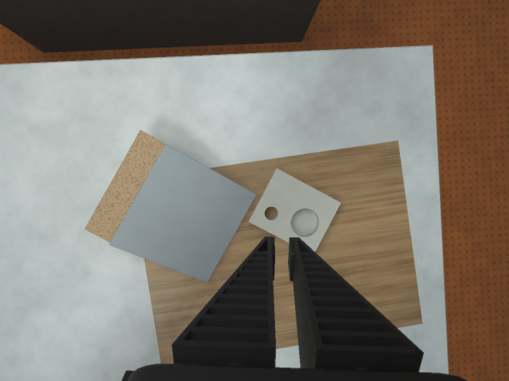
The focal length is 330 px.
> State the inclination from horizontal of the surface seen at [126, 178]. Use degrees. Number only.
0
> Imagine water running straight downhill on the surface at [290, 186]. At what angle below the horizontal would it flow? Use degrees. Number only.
0
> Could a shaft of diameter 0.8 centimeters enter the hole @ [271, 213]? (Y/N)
Y
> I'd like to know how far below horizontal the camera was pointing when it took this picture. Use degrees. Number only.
87
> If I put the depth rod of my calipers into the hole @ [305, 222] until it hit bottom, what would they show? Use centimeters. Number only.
1.1
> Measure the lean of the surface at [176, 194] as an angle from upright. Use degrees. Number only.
68
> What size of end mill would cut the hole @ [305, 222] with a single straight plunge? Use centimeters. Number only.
3.3
